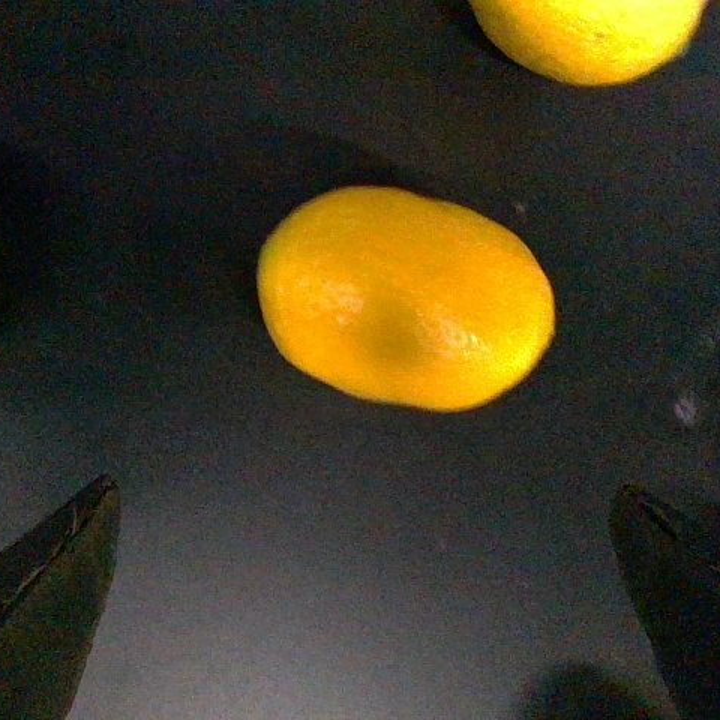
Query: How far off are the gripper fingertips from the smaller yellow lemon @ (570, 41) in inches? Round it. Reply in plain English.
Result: Right now, the smaller yellow lemon @ (570, 41) is 6 in from the gripper tips.
